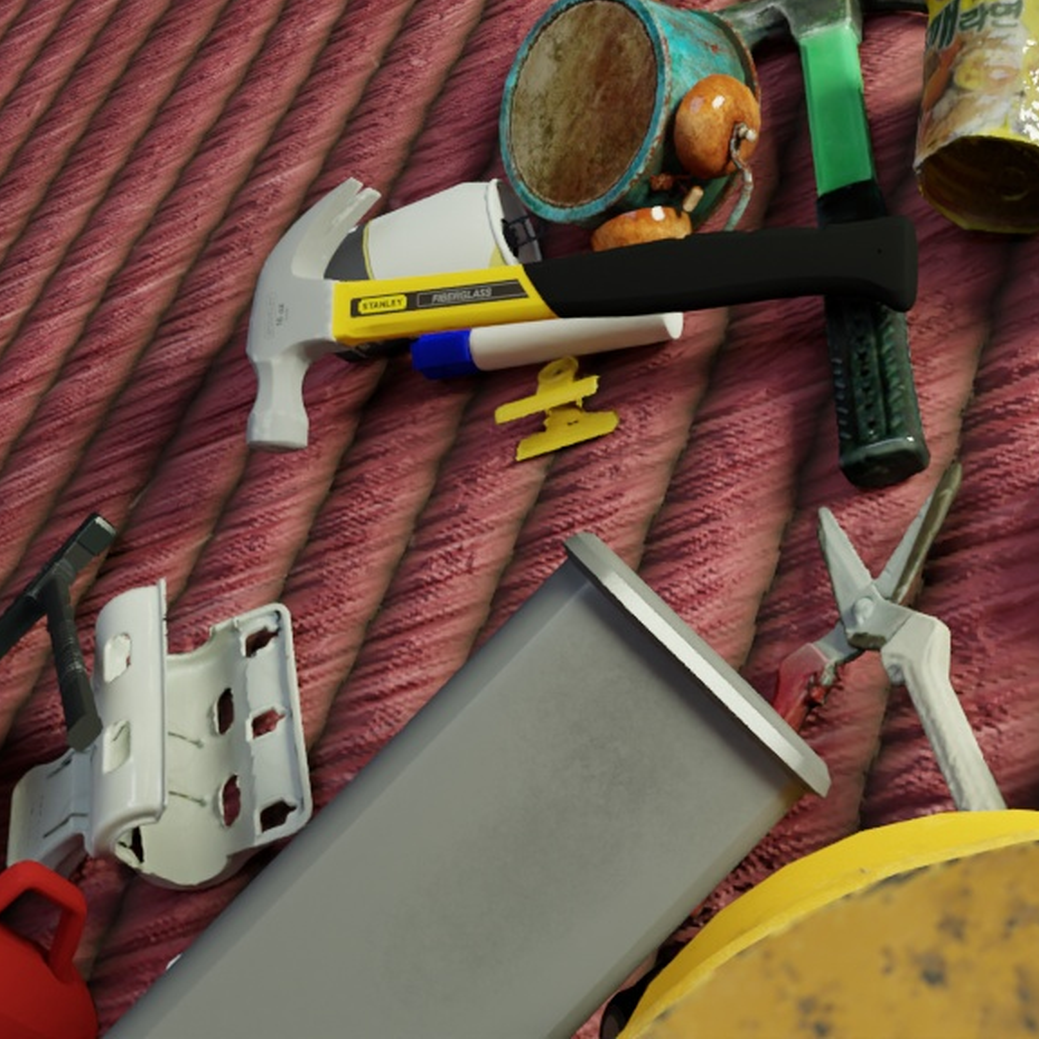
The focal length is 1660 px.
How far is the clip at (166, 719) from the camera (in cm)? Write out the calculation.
Opposite edges: (160, 581), (160, 886)
Physical size parallel to the image plane ≈ 13.1 cm
Size in pixels = 886 - 581 = 305 px
Distance from the camera = focal length × physical size / size in pixels = 1660 × 13.1 / 305 = 71.3 cm
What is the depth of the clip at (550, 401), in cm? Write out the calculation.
Opposite edges: (499, 424), (594, 376)
Physical size parallel to the image plane ≈ 4.9 cm
Size in pixels = √((594 - 499)² + (424 - 376)²) = 106 px
Distance from the camera = focal length × physical size / size in pixels = 1660 × 4.9 / 106 = 76.7 cm
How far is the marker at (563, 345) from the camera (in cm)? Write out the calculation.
Opposite edges: (411, 358), (682, 326)
Physical size parallel to the image plane ≈ 13.0 cm
Size in pixels = √((682 - 411)² + (358 - 326)²) = 273 px
Distance from the camera = focal length × physical size / size in pixels = 1660 × 13.0 / 273 = 79.0 cm
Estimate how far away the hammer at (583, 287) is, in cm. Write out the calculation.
Opposite edges: (253, 372), (908, 224)
Physical size parallel to the image plane ≈ 30.1 cm
Size in pixels = √((908 - 253)² + (372 - 224)²) = 672 px
Distance from the camera = focal length × physical size / size in pixels = 1660 × 30.1 / 672 = 74.4 cm
